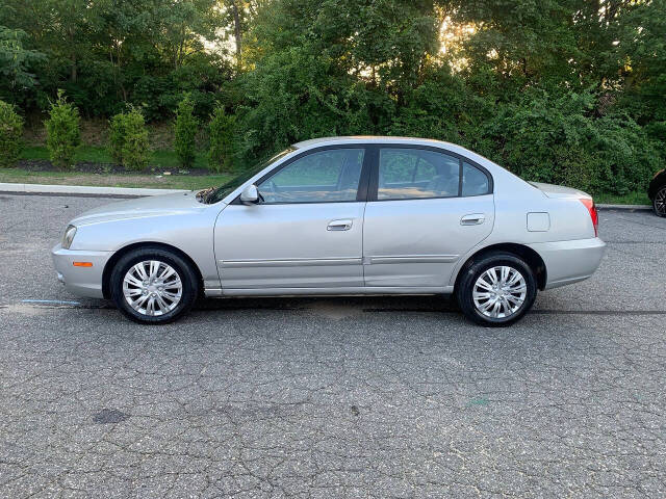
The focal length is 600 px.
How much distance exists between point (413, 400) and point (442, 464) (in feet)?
2.35

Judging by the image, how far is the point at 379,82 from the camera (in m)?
15.6

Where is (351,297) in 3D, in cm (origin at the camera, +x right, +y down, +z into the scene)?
(19, 50, 612)

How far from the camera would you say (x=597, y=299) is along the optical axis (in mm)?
6207

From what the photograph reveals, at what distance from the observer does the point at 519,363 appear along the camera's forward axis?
4.51 m

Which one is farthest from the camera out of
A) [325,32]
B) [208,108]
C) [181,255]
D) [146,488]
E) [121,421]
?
[208,108]

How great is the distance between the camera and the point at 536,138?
46.1ft

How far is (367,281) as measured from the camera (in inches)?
206

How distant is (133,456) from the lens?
3.16 meters

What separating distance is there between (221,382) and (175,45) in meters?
30.6

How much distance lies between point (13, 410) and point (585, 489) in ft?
10.7

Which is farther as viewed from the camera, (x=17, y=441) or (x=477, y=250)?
(x=477, y=250)

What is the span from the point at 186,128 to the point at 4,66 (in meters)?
9.94

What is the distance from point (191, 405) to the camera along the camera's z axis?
147 inches

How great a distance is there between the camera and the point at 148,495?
2844 mm

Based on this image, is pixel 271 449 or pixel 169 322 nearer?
pixel 271 449

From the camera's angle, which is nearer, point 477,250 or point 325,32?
point 477,250

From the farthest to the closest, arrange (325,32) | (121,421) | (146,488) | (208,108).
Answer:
(208,108)
(325,32)
(121,421)
(146,488)

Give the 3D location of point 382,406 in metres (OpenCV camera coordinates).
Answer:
(0.31, 0.99, 3.75)

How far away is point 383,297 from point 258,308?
1.31 metres

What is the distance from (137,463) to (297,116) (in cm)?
1327

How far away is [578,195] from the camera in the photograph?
5.47 m

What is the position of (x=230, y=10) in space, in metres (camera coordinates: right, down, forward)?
(-6.28, -14.64, 36.62)
